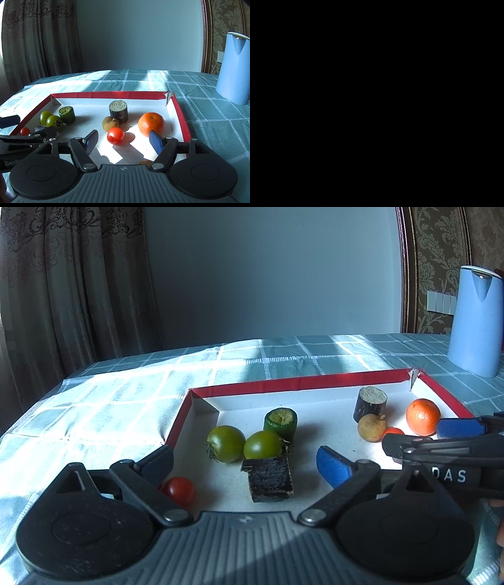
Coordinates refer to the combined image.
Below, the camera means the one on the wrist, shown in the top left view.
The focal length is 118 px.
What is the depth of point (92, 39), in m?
1.036
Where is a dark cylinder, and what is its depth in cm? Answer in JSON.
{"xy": [118, 111], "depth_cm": 20.1}
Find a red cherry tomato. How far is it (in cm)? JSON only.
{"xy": [115, 135], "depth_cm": 17.1}
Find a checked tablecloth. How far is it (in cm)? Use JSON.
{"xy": [210, 117], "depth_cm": 21.1}
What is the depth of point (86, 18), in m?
0.929
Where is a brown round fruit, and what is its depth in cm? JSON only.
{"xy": [110, 123], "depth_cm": 19.1}
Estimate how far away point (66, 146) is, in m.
0.082
